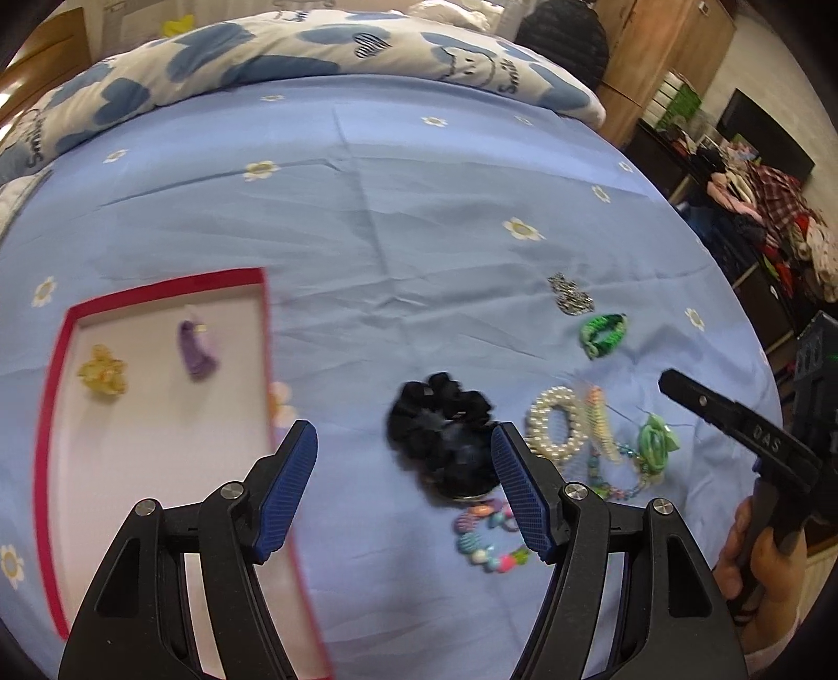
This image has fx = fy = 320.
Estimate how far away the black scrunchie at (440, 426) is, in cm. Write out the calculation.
Actual span ≈ 5.4 cm
Edge pixels: (421, 461), (487, 402)
Apparent span = √((487 − 421)² + (461 − 402)²) = 89 px
Depth = focal length × actual span / apparent span = 320 × 5.4 / 89 = 19.4 cm
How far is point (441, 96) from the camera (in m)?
0.581
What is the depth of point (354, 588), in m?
0.147
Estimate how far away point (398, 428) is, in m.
0.196
